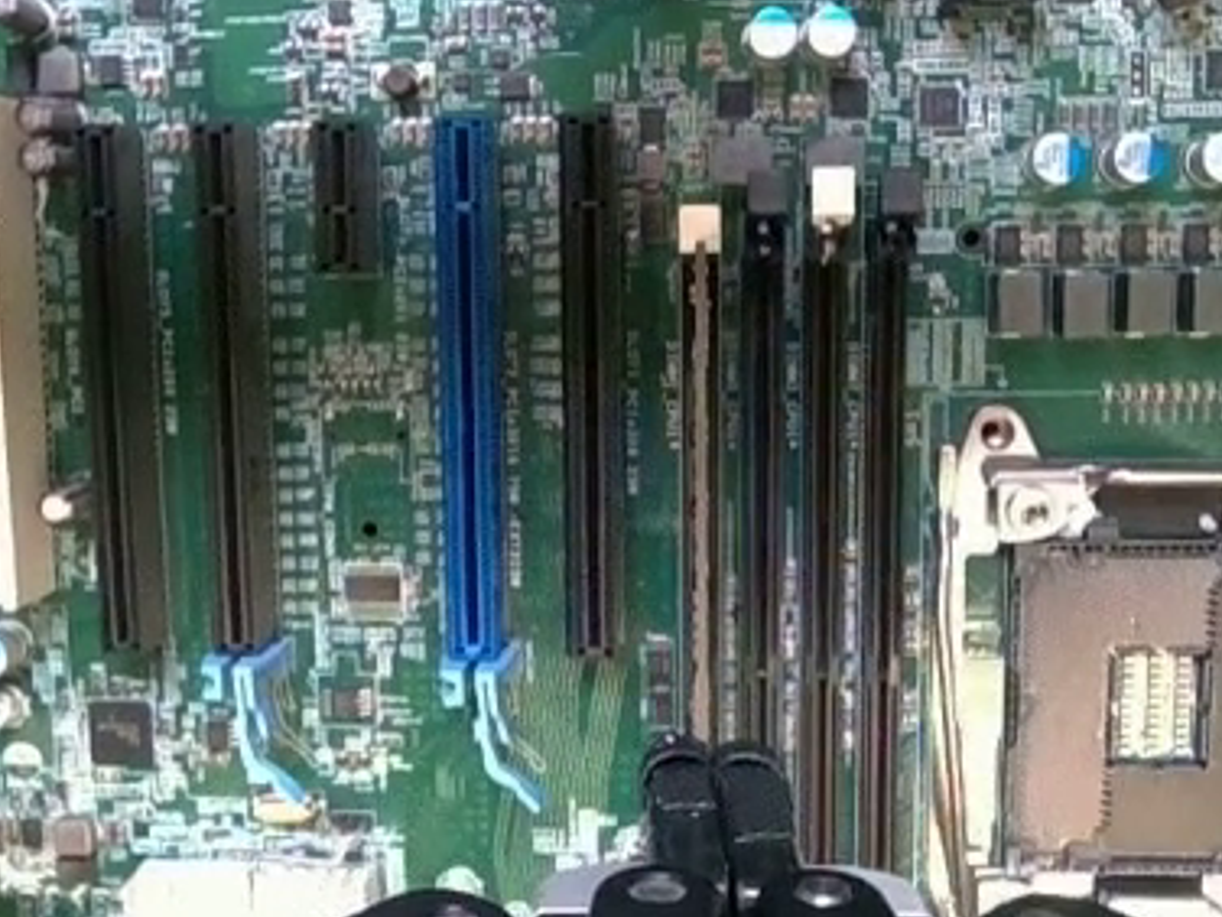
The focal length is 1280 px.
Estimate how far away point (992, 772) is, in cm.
22.0
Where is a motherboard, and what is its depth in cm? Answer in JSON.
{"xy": [381, 476], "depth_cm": 22.3}
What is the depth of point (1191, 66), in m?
0.207
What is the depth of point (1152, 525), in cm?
21.4
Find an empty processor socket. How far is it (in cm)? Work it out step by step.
Pixel: (1158, 684)
Edge pixels: (1153, 871), (1164, 546)
Apparent span = √((1164 - 1153)² + (871 - 546)²) = 325 px
True span ≈ 5.7 cm
Depth = focal length × true span / apparent span = 1280 × 5.7 / 325 = 22.4 cm
